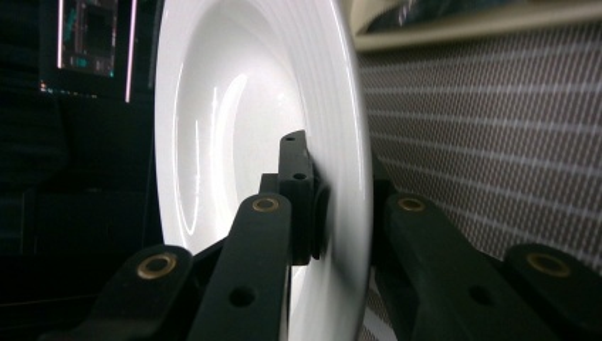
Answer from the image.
The plate located at (249, 142) appears at a camera distance of 194 millimeters.
Point (175, 193) appears at a camera distance of 229 millimeters.
Point (105, 148) sits 1413 millimeters from the camera.
Point (482, 68) is more remote from the camera than point (327, 111) by 40 millimeters.
Of point (422, 199) and point (190, 118), the one nearer the lens is point (422, 199).
From the look of it, point (503, 267) is 63 millimeters from the camera.
